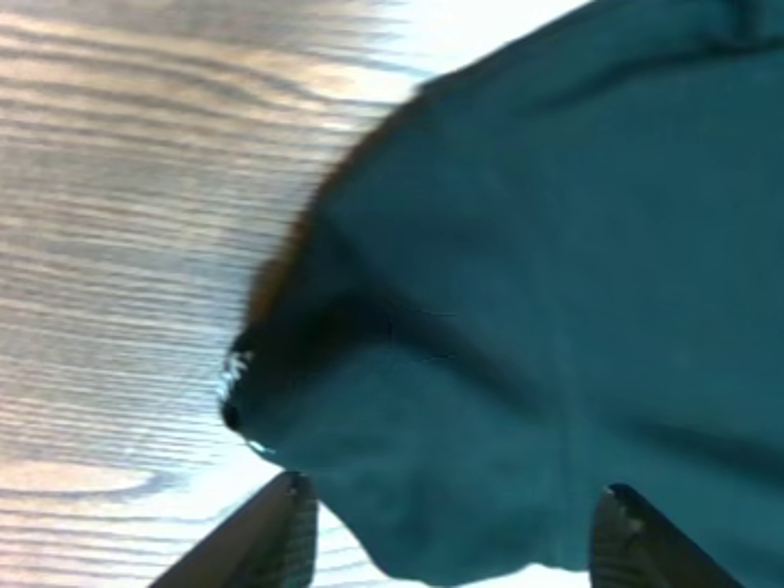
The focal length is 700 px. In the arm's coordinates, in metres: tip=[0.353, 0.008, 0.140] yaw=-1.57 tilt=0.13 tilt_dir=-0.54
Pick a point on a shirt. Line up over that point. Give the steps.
Shirt: at (722, 259)
Spot straight below the gripper: (427, 211)
Offset right in the image ~ 0.105 m
Offset up in the image ~ -0.019 m
Image right, in the arm's axes = (cos(yaw), sin(yaw)) = (cos(-1.57), sin(-1.57)) = (0.001, -1.000)
Image up, in the arm's axes = (-sin(yaw), cos(yaw)) = (1.000, 0.001)
Move = offset right * image right + offset up * image up = 0.105 * (0.001, -1.000) + (-0.019) * (1.000, 0.001) = (-0.019, -0.105) m
Goal = tip + move = (0.353, 0.008) + (-0.019, -0.105) = (0.334, -0.097) m
Length of the move = sqrt((-0.019)**2 + (-0.105)**2) = 0.107 m
Already lined up (within 0.02 m)? 0.107 >= 0.02, so no
